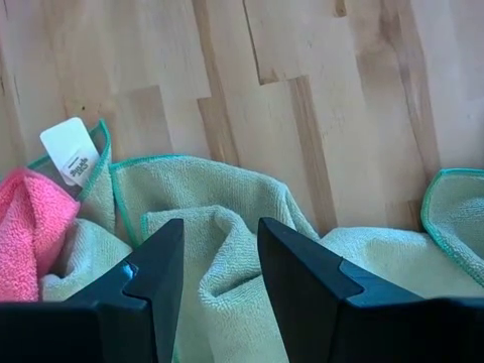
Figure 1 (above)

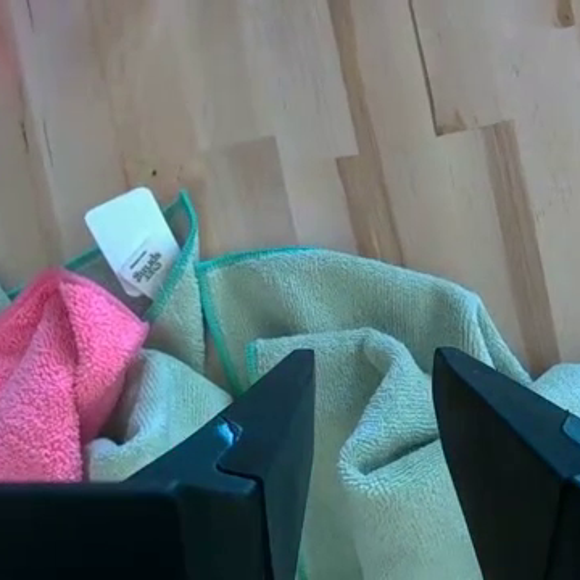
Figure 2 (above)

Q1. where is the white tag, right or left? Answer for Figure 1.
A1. left

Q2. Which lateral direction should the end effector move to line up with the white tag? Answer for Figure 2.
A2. left

